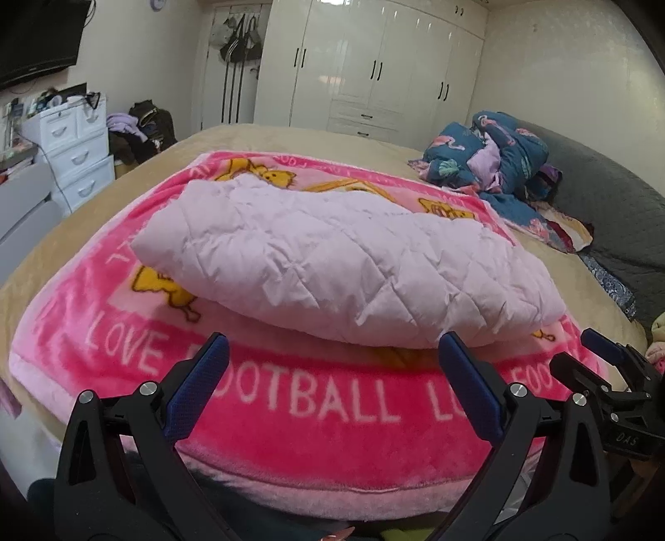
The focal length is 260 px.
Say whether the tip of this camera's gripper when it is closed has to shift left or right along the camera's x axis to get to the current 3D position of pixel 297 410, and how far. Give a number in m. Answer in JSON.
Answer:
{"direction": "left", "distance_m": 0.033}

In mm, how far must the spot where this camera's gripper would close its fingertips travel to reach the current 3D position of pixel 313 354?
155

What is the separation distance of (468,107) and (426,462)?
3336 millimetres

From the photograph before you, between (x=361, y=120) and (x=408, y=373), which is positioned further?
(x=361, y=120)

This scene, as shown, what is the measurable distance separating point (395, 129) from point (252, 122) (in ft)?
5.920

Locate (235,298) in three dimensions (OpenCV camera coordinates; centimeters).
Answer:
(-9.0, 3.1, 22.5)

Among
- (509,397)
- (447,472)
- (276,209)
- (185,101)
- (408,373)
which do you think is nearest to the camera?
(509,397)

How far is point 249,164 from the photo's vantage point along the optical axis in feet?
2.269

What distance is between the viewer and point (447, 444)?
20.2 centimetres

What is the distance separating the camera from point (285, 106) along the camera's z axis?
228.5cm

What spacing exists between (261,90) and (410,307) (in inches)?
109.11

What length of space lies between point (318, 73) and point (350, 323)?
107.47 inches

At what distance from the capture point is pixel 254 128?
4.555 feet

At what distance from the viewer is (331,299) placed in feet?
0.776

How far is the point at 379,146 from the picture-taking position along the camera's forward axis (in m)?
1.553

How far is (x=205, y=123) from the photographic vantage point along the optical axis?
2.765 metres

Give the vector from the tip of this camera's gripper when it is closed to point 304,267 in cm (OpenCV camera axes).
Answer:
(-2.5, -3.3, 10.7)

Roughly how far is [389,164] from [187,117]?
9.656ft

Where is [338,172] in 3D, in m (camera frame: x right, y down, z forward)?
(0.020, -0.300, 0.800)

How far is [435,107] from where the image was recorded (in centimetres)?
233.8

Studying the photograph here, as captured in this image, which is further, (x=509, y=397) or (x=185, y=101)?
(x=185, y=101)

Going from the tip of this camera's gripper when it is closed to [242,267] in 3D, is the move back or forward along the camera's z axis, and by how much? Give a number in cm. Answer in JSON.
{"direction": "forward", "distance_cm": 8.8}

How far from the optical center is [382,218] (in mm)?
346

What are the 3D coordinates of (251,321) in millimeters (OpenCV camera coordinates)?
(-95, 66, 287)

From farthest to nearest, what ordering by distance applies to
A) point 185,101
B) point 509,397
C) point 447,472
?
point 185,101 > point 447,472 > point 509,397

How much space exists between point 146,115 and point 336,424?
2377mm

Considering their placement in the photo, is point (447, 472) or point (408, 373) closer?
point (447, 472)
